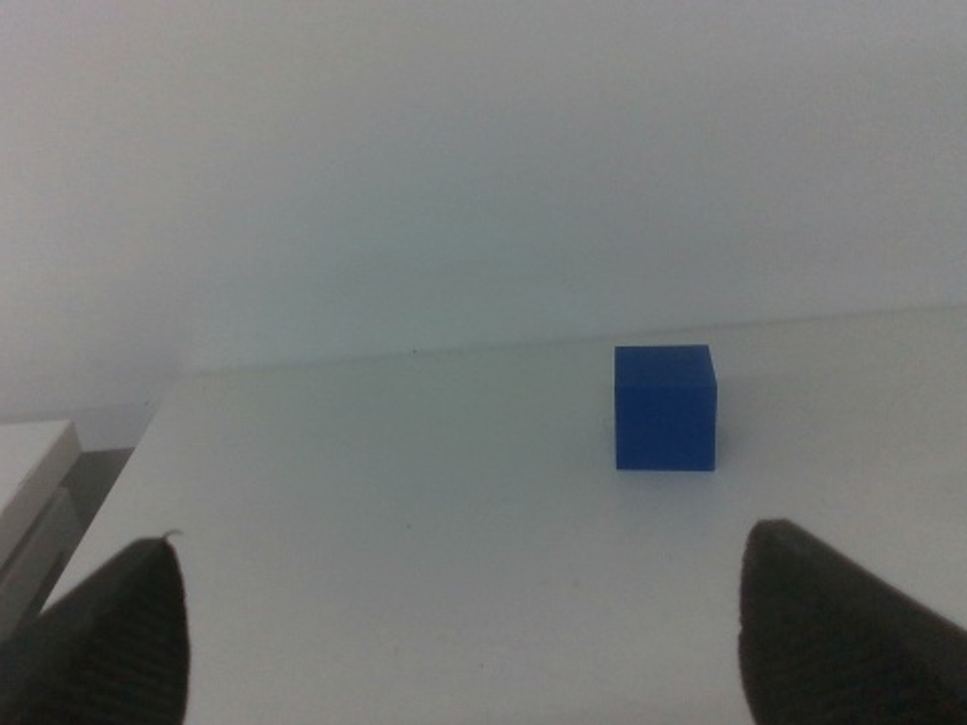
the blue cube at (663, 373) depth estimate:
48.0 cm
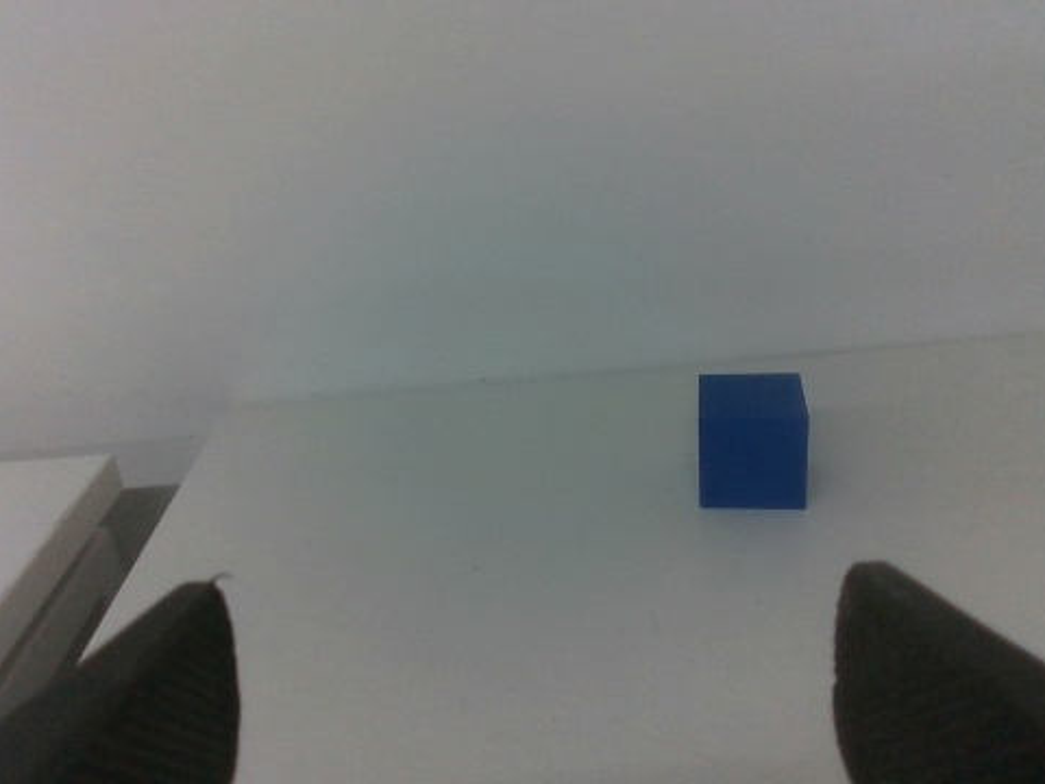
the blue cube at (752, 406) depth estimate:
47.7 cm
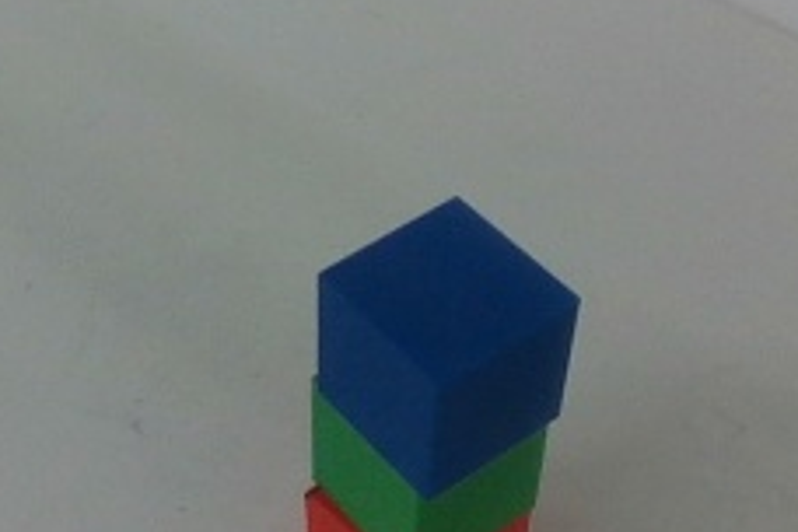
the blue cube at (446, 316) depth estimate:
41.5 cm
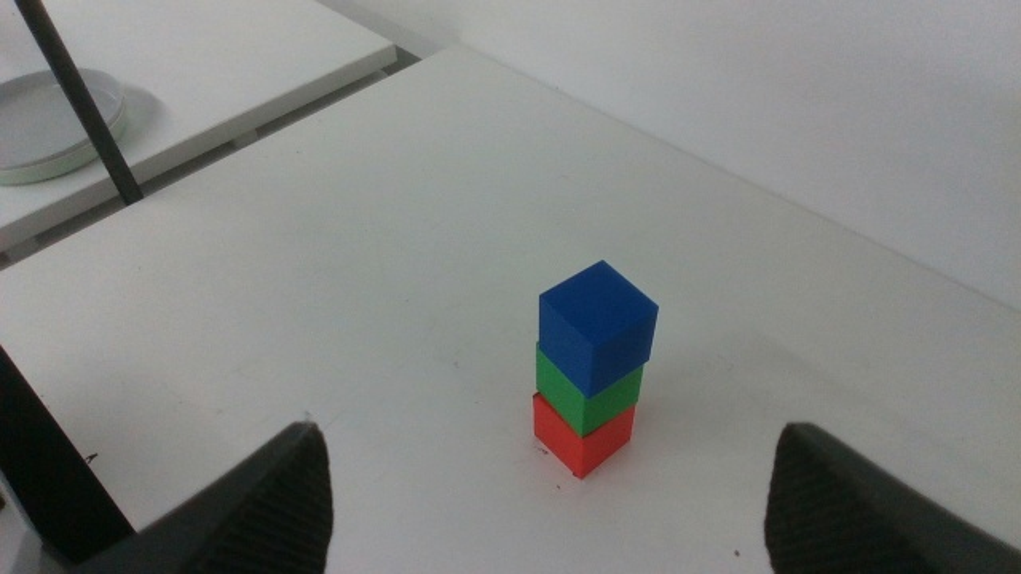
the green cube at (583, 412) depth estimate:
44.5 cm
